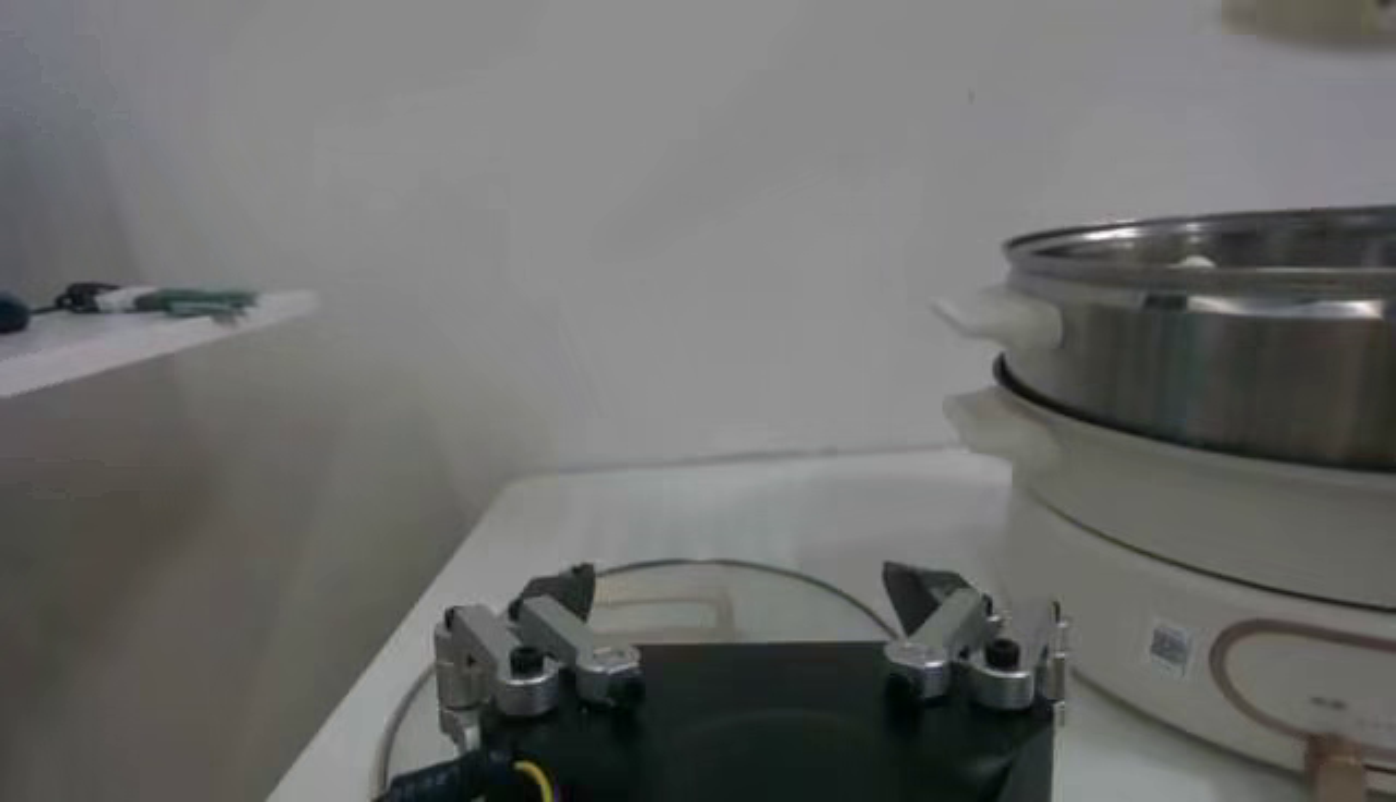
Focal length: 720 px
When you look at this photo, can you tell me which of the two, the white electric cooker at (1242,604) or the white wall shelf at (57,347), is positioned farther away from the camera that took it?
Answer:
white wall shelf
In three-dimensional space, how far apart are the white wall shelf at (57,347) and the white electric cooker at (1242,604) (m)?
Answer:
0.591
